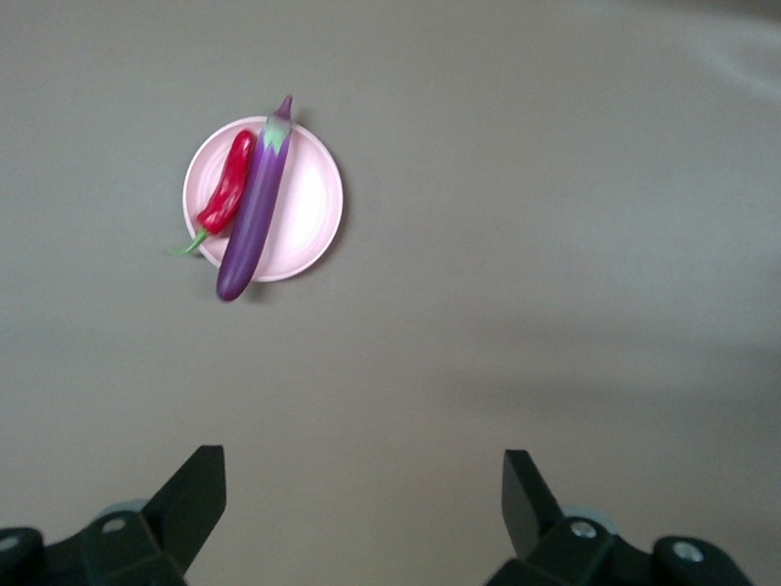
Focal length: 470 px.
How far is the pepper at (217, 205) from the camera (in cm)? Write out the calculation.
True span: about 15.6 cm
Opposite edges: (192, 250), (255, 140)
Span in the image = sqrt((255 - 192)^2 + (250 - 140)^2) = 127 px
Depth = focal length * true span / span in the image = 470 * 15.6 / 127 = 57.7 cm
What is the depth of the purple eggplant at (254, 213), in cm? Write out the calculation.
True span: about 25.3 cm
Opposite edges: (228, 301), (290, 95)
Span in the image = sqrt((290 - 228)^2 + (301 - 95)^2) = 215 px
Depth = focal length * true span / span in the image = 470 * 25.3 / 215 = 55.3 cm
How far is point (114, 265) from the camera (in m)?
0.616
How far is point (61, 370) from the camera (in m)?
0.629
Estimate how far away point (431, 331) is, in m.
0.616
